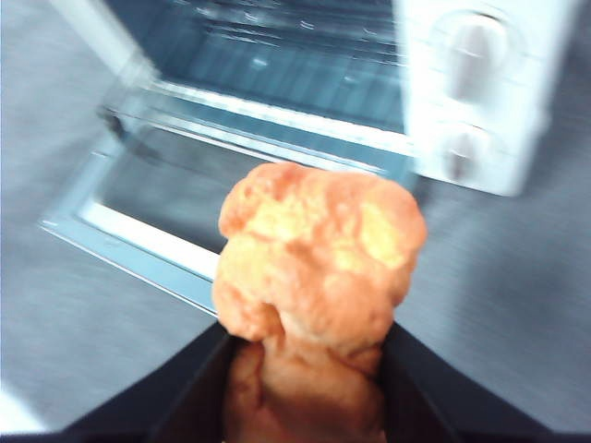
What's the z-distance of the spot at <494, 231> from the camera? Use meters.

0.309 meters

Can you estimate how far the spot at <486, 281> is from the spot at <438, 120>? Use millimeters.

121 millimeters

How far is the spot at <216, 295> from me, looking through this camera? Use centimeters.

9.9 centimeters

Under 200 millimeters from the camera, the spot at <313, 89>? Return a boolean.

false

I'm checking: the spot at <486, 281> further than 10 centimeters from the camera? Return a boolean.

true

